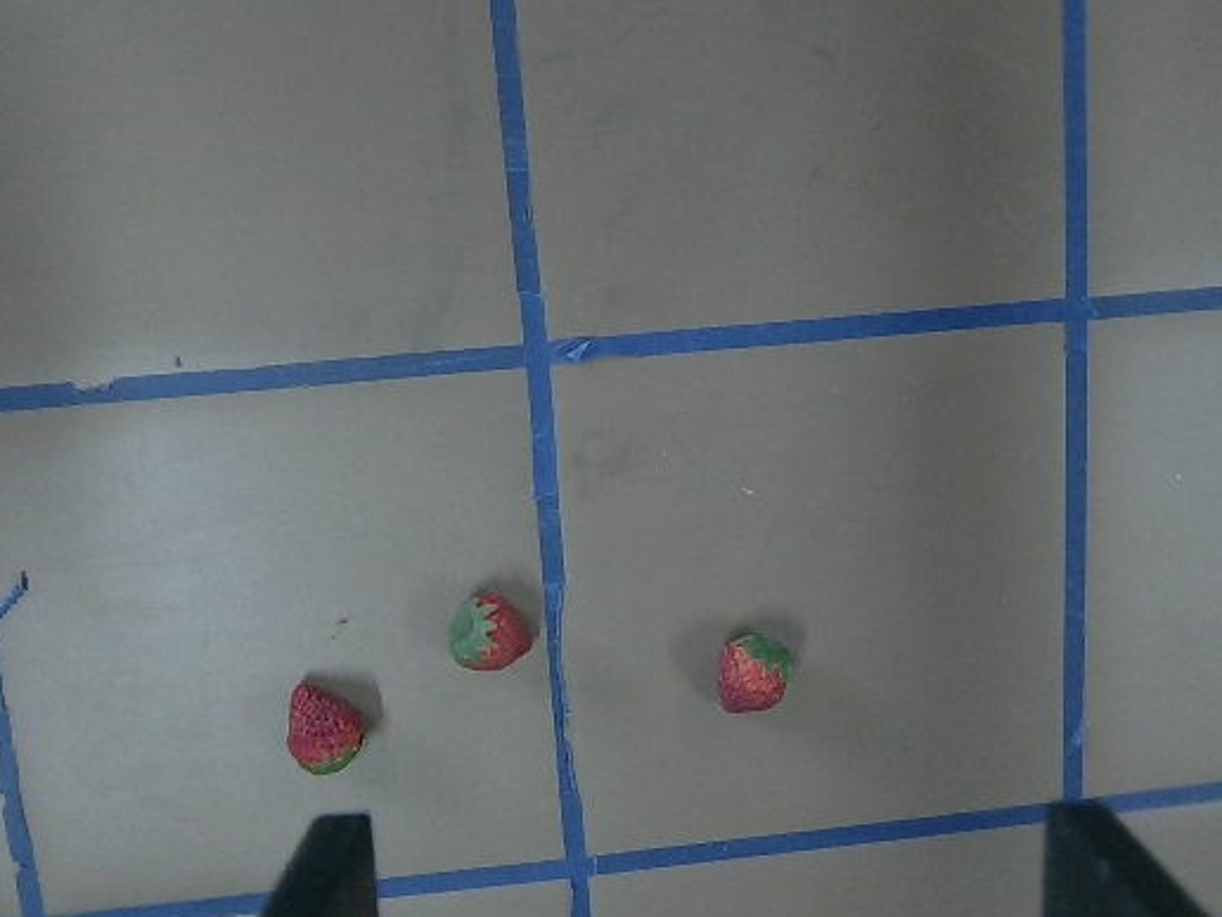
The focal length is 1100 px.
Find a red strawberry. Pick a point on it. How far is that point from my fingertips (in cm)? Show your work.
Where the fingertips would meet: at (703, 833), depth: about 16.0 cm
Red strawberry: at (327, 730), depth: about 45.6 cm
Ahead = object depth - fingertip depth = 45.6 - 16.0 = 29.6 cm
Right of the fingertips: about -13.3 cm
Down from the fingertips: about 6.4 cm
Distance = sqrt(ahead^2 + right^2 + down^2) = sqrt(29.6^2 + (-13.3)^2 + 6.4^2) = 33.1 cm
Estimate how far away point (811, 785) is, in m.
0.508
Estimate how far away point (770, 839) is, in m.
0.511
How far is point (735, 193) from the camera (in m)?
0.455
